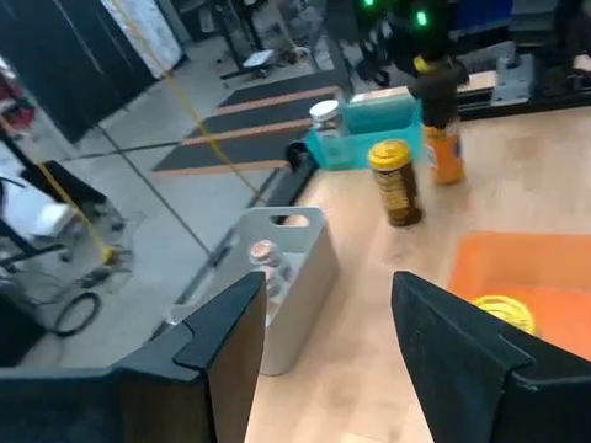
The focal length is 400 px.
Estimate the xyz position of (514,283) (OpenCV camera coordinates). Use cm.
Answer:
(22.0, 6.3, 40.2)

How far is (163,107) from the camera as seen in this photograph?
4.836 m

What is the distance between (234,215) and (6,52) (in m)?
3.709

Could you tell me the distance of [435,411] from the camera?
82mm

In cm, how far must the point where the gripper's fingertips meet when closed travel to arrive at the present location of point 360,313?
35.4

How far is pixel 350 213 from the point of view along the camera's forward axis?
0.594 meters

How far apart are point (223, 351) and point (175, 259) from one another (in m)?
2.288

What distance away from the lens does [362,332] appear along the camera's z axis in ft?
1.401

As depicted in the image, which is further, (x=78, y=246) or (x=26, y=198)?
(x=26, y=198)

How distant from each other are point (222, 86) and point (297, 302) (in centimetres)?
454.1

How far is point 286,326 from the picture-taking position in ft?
1.330

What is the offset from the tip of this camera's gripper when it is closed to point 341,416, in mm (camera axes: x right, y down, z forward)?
(33, 160, 256)

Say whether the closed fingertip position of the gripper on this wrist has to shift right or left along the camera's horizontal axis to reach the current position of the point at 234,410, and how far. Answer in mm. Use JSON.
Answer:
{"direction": "left", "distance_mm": 20}

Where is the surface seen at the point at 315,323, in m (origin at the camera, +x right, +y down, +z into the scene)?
(0.023, 0.117, 0.460)

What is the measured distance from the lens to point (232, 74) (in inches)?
187.26

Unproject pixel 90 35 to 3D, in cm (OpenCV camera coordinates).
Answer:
(-252.6, -229.6, 486.7)

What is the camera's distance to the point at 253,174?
266.4 cm

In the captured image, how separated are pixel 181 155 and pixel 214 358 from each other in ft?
11.594

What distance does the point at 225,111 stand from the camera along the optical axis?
151.46 inches

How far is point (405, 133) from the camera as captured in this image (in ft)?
2.020

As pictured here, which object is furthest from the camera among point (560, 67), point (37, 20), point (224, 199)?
point (37, 20)

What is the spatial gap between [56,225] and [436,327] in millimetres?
3211

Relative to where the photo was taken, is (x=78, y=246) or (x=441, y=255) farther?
(x=78, y=246)

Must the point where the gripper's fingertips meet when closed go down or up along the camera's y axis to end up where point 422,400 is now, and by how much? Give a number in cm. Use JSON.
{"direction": "down", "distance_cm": 2.0}

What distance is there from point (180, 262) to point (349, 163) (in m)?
1.714

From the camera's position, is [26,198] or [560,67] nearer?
[560,67]

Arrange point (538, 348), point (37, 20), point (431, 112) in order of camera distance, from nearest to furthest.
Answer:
point (538, 348) → point (431, 112) → point (37, 20)
